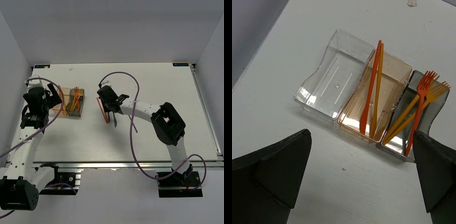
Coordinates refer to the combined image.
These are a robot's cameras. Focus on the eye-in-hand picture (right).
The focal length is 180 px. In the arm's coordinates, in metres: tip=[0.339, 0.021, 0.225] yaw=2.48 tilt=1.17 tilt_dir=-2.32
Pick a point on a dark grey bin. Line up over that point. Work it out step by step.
Dark grey bin: at (437, 109)
Spot straight below the gripper: (343, 152)
Error right in the picture ≈ 0.173 m
Error up in the picture ≈ 0.079 m
Picture right, in the arm's axes = (cos(yaw), sin(yaw)) = (cos(2.48), sin(2.48)) = (-0.789, 0.614)
Picture up, in the arm's axes = (-sin(yaw), cos(yaw)) = (-0.614, -0.789)
Move = error right × picture right + error up × picture up = 0.173 × (-0.789, 0.614) + 0.079 × (-0.614, -0.789) = (-0.185, 0.044) m
New position = tip + move = (0.339, 0.021) + (-0.185, 0.044) = (0.154, 0.065) m
Length of the move = √((-0.185)² + 0.044²) = 0.190 m
Already lined up (within 0.02 m)? 0.190 ≥ 0.02, so no
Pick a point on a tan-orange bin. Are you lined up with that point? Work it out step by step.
Tan-orange bin: at (385, 84)
Spot straight below the gripper: (343, 152)
Error right in the picture ≈ 0.085 m
Error up in the picture ≈ 0.148 m
Picture right, in the arm's axes = (cos(yaw), sin(yaw)) = (cos(2.48), sin(2.48)) = (-0.789, 0.614)
Picture up, in the arm's axes = (-sin(yaw), cos(yaw)) = (-0.614, -0.789)
Move = error right × picture right + error up × picture up = 0.085 × (-0.789, 0.614) + 0.148 × (-0.614, -0.789) = (-0.158, -0.065) m
New position = tip + move = (0.339, 0.021) + (-0.158, -0.065) = (0.181, -0.044) m
Length of the move = √((-0.158)² + (-0.065)²) = 0.171 m
Lined up (within 0.02 m)? 0.171 ≥ 0.02, so no
